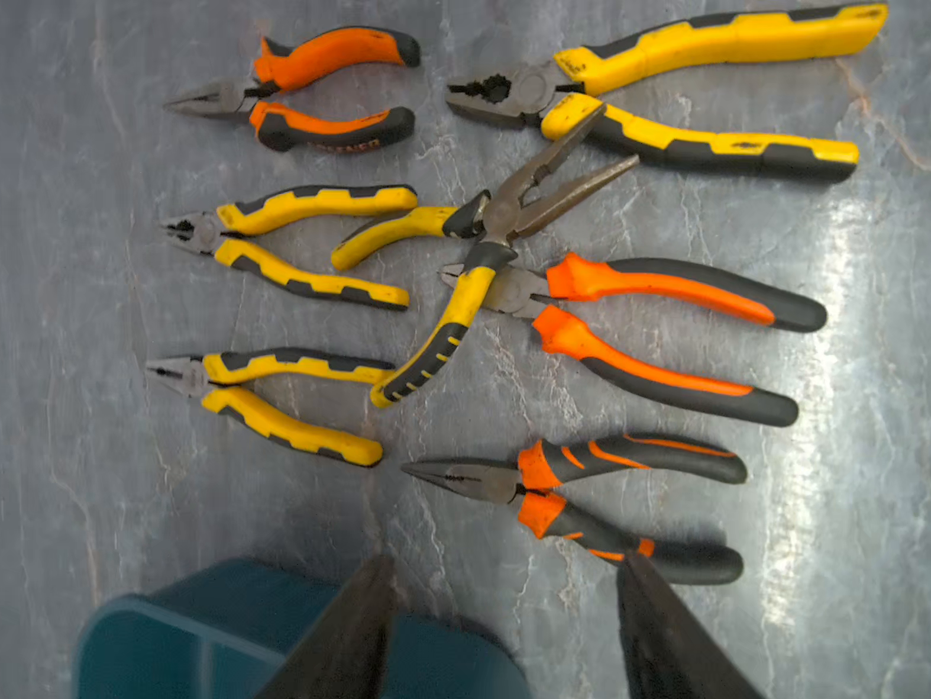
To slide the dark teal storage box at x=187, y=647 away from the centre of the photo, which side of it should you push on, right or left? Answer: right
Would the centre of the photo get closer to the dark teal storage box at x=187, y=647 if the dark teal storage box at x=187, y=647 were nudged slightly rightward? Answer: yes
